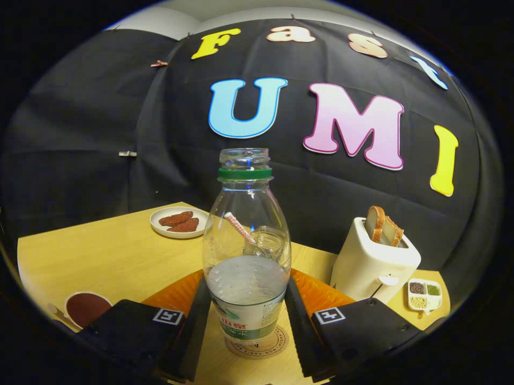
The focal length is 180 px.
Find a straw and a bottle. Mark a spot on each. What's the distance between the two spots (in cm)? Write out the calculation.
Straw: pixel (229, 217), depth ≈ 8.9 cm
Bottle: pixel (246, 246), depth ≈ 8.8 cm
Difference in the image plane ≈ 2.0 cm
Depth difference = 8.9 − 8.8 = 0.1 cm
Distance = √(difference in the image plane² + depth difference²) = √(2.0² + 0.1²) = 2.0 cm
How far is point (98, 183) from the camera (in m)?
0.71
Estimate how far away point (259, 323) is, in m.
0.10
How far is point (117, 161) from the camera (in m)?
0.77
